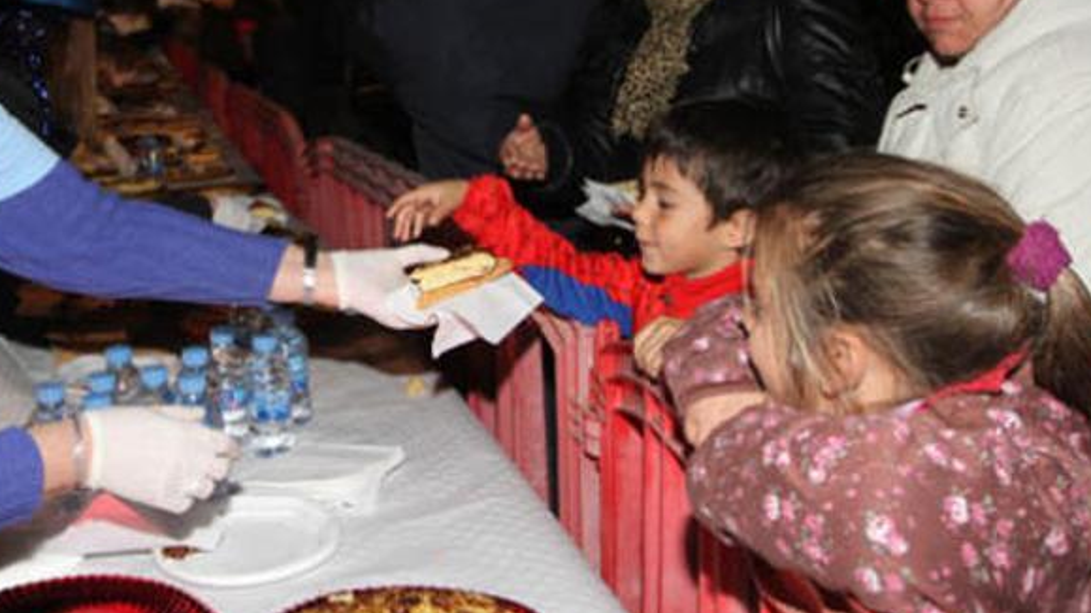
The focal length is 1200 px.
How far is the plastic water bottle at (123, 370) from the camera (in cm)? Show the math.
Edge pixels: (116, 344), (134, 403)
Real size ≈ 14.5 cm
Size in pixels = √((134 - 116)² + (403 - 344)²) = 62 px
Distance from the camera = focal length · real size / size in pixels = 1200 · 14.5 / 62 = 280.6 cm
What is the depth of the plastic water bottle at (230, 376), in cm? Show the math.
Edge pixels: (224, 325), (230, 436)
Real size ≈ 24.7 cm
Size in pixels = √((230 - 224)² + (436 - 325)²) = 111 px
Distance from the camera = focal length · real size / size in pixels = 1200 · 24.7 / 111 = 267.0 cm
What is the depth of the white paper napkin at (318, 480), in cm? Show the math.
Edge pixels: (235, 464), (390, 475)
Real size ≈ 30.0 cm
Size in pixels = √((390 - 235)² + (475 - 464)²) = 155 px
Distance from the camera = focal length · real size / size in pixels = 1200 · 30.0 / 155 = 232.3 cm
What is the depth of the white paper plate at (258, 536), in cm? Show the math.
Edge pixels: (154, 552), (334, 552)
Real size ≈ 30.5 cm
Size in pixels = 334 - 154 = 180 px
Distance from the camera = focal length · real size / size in pixels = 1200 · 30.5 / 180 = 203.3 cm
